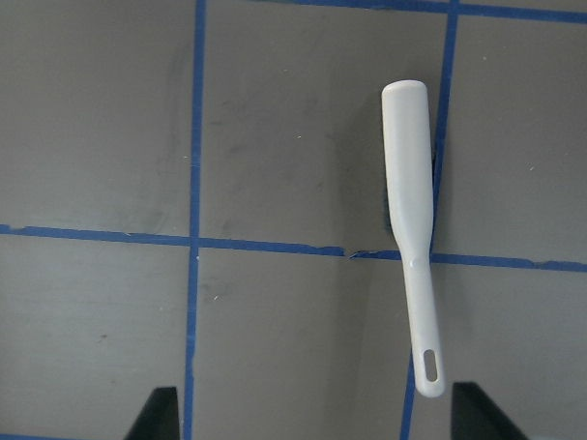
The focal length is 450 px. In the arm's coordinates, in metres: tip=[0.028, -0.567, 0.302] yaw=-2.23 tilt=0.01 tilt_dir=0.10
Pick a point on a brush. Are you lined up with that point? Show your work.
Brush: pixel (405, 97)
Where the gripper would land: (296, 261)
Error right in the picture ≈ 0.095 m
Error up in the picture ≈ 0.150 m
Picture right, in the arm's axes = (cos(yaw), sin(yaw)) = (cos(-2.23), sin(-2.23)) = (-0.612, -0.790)
Picture up, in the arm's axes = (-sin(yaw), cos(yaw)) = (0.790, -0.612)
Move = error right * picture right + error up * picture up = 0.095 * (-0.612, -0.790) + 0.150 * (0.790, -0.612) = (0.060, -0.167) m
Target = tip + move = (0.028, -0.567) + (0.060, -0.167) = (0.088, -0.734) m
Distance to move = sqrt(0.060^2 + (-0.167)^2) = 0.177 m
Lined up (within 0.02 m)? 0.177 >= 0.02, so no
